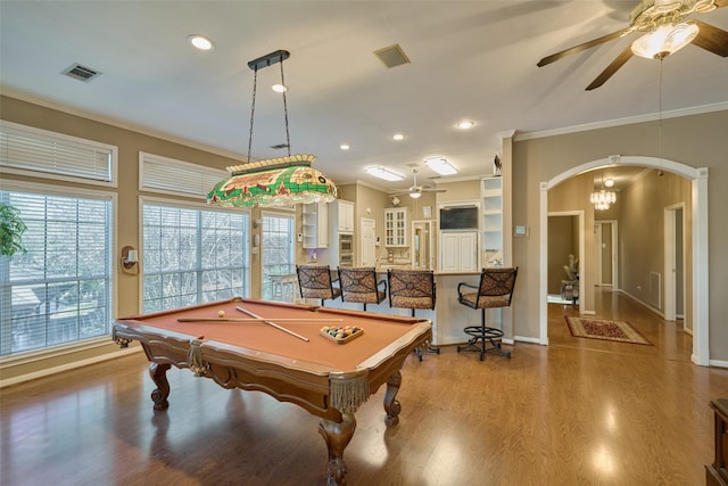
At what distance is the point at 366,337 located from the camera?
2254 millimetres

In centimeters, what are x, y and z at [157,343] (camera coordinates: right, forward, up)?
(-151, 231, -73)

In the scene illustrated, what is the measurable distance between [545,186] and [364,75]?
3018 millimetres

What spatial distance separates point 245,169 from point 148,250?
269 cm

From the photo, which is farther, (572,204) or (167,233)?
(572,204)

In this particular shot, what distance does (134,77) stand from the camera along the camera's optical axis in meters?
3.01

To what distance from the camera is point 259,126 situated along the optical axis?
14.1 feet

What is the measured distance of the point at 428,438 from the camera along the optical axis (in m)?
2.33

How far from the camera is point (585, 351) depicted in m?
4.18

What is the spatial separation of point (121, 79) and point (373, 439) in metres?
3.92

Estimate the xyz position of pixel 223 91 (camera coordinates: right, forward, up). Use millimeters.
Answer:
(-1459, 3279, 1571)

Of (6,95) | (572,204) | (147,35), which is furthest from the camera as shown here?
(572,204)

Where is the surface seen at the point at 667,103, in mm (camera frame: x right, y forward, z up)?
(3449, 3592, 1592)

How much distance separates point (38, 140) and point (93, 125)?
0.59 m

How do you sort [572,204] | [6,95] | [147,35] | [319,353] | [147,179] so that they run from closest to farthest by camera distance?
[319,353], [147,35], [6,95], [147,179], [572,204]

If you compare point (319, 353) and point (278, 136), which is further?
point (278, 136)

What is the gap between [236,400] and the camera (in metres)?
2.93

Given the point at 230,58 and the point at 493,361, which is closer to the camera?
the point at 230,58

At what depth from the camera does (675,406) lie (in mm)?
2760

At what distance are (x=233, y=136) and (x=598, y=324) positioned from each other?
6.74 m

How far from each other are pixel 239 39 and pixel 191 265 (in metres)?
3.67

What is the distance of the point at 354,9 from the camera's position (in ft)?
7.00

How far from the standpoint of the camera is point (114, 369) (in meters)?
3.69
